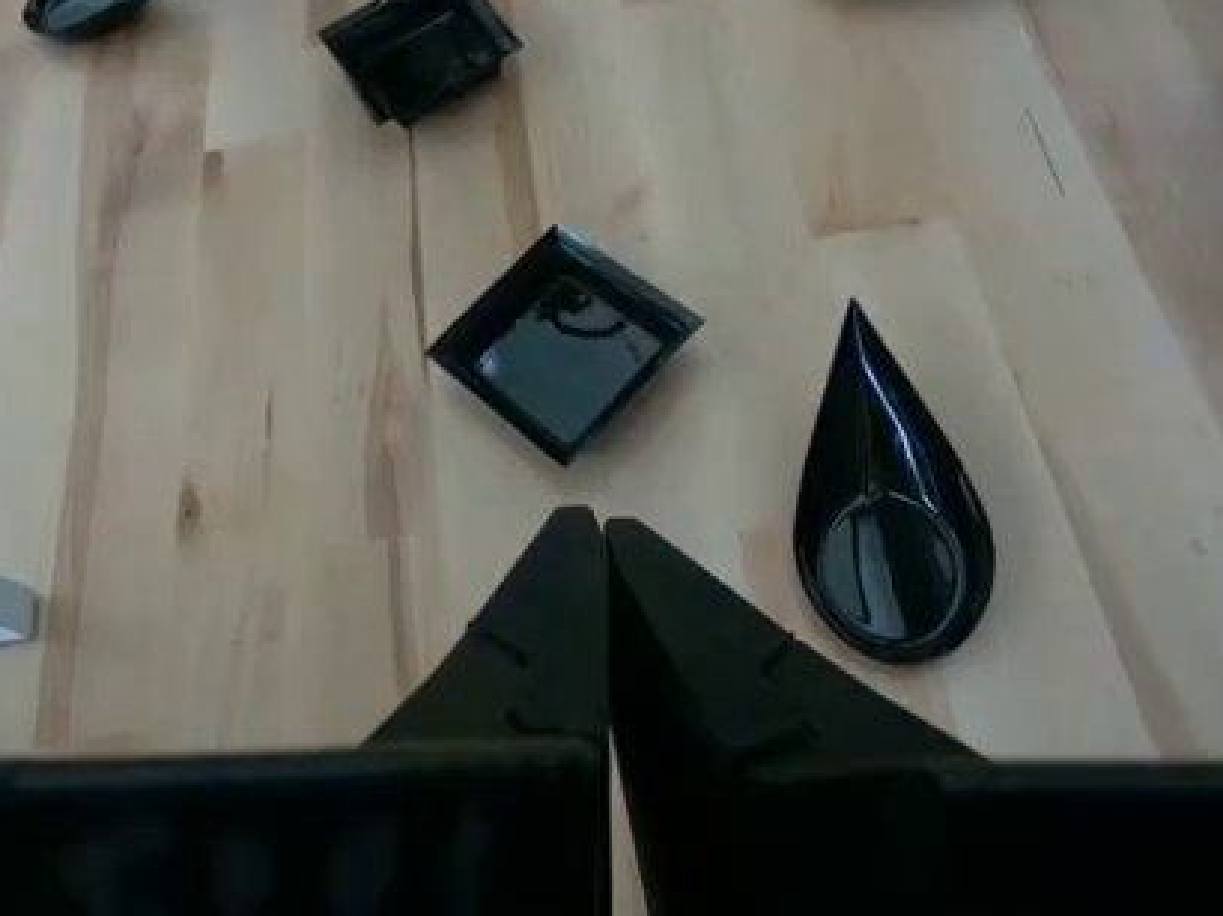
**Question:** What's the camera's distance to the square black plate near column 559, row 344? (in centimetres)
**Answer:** 30.6 centimetres.

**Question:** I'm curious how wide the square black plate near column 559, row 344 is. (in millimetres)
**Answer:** 62 millimetres.

